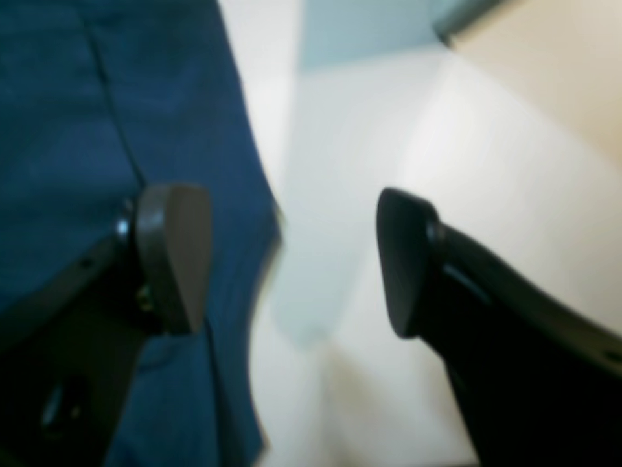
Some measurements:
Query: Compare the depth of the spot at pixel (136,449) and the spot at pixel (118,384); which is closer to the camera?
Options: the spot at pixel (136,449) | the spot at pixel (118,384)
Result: the spot at pixel (118,384)
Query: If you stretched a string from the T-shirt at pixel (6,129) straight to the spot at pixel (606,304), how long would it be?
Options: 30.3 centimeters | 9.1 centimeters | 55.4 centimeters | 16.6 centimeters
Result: 55.4 centimeters
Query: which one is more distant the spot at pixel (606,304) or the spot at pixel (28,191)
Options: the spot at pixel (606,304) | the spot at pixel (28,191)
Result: the spot at pixel (606,304)
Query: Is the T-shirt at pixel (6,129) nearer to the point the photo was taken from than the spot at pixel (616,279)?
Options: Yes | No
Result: Yes
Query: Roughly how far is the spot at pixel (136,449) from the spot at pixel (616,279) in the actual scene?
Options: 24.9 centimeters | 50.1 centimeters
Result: 50.1 centimeters
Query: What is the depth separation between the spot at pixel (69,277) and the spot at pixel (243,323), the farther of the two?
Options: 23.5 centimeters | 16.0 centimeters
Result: 16.0 centimeters
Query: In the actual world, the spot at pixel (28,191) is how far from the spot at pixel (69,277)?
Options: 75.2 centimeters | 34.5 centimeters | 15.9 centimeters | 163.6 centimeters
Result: 15.9 centimeters
